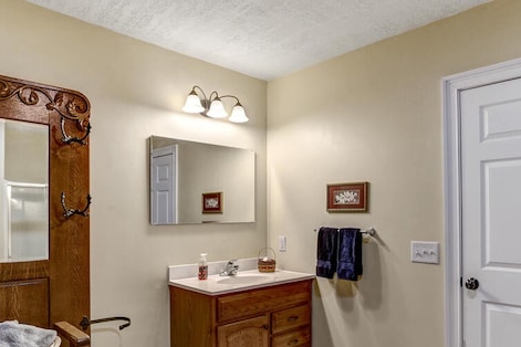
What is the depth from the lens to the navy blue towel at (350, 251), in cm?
268.0
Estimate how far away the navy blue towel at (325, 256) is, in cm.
281.6
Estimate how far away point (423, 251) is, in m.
2.391
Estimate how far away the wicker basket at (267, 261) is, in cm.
312.1
